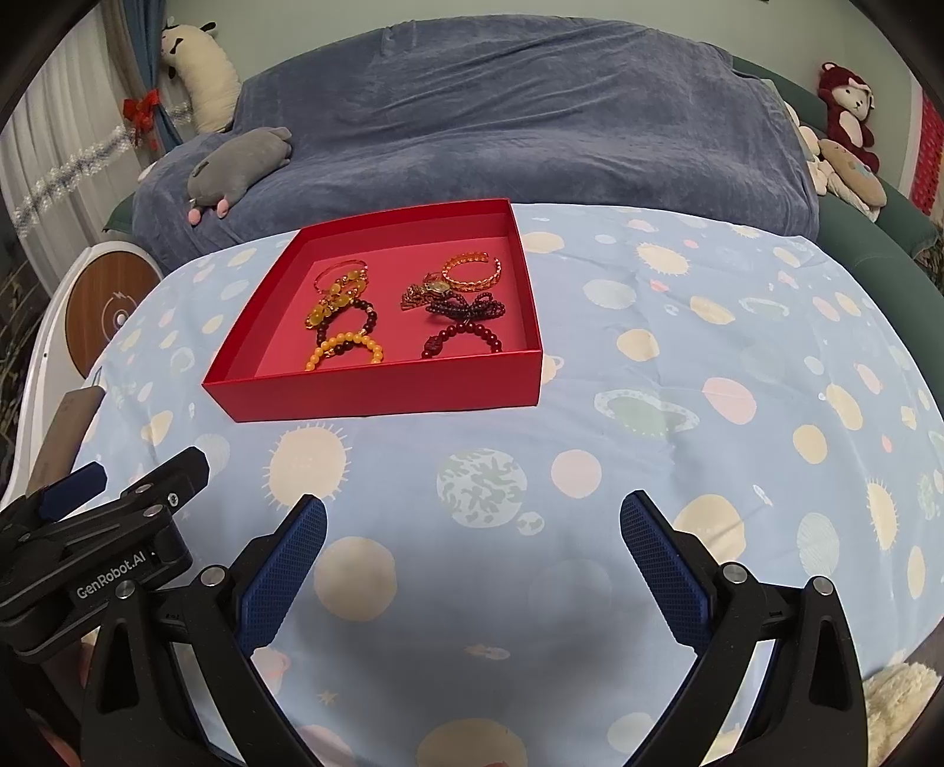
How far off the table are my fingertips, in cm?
6.9 cm

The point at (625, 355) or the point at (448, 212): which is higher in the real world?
the point at (448, 212)

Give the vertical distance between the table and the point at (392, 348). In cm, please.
0.0 cm

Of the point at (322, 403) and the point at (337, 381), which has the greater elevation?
the point at (337, 381)

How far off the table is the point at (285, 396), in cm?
2.9 cm

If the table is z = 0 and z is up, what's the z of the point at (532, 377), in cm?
2.8 cm

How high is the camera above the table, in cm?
19.2 cm

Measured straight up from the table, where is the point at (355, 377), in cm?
4.1 cm

